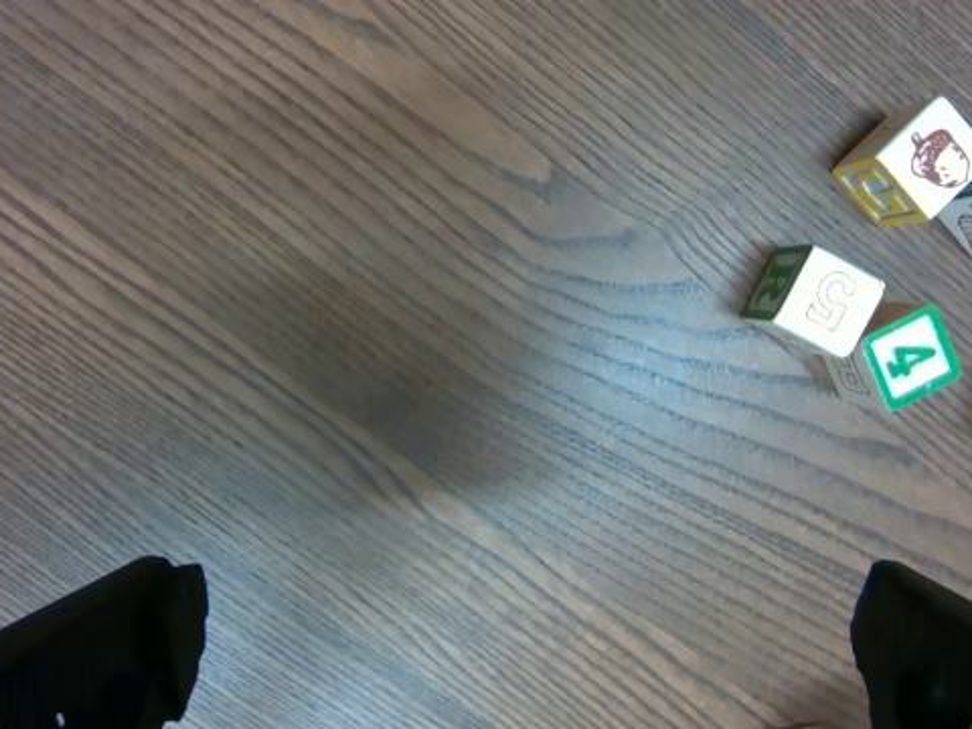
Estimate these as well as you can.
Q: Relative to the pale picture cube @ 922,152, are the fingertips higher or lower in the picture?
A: Lower
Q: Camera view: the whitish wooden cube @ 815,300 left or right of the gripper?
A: Right
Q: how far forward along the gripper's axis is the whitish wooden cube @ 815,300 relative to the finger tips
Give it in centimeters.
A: 14.2 centimeters
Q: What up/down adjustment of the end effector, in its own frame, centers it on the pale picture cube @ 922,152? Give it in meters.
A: Up 0.040 meters
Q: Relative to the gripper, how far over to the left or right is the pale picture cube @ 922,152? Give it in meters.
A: Right 0.143 meters
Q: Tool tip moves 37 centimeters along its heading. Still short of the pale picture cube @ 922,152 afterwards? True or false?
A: False
